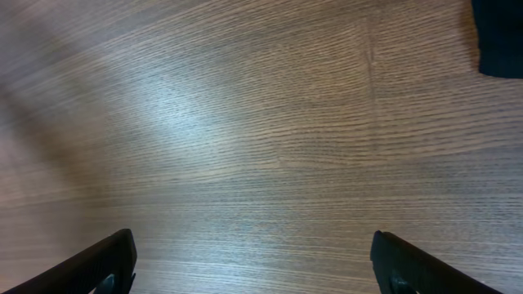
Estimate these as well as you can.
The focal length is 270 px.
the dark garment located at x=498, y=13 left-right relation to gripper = right
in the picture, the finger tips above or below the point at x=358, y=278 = above
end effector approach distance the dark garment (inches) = 3.9
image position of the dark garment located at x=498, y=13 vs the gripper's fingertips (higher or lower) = higher
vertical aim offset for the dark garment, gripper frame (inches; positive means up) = +3.1
